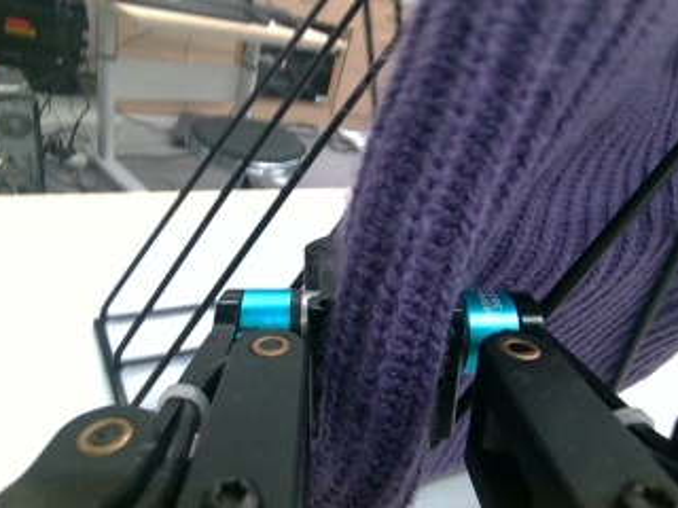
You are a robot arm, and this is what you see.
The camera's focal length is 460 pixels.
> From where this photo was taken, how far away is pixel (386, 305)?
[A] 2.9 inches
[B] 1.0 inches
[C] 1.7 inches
A
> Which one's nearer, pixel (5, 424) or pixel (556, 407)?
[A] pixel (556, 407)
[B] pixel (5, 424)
A
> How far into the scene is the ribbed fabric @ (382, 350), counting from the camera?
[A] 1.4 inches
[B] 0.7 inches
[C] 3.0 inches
C
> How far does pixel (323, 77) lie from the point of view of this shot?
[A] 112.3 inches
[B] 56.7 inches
A
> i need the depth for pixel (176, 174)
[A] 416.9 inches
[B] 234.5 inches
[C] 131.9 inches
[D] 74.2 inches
D
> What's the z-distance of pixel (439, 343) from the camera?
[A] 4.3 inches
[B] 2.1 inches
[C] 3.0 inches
C
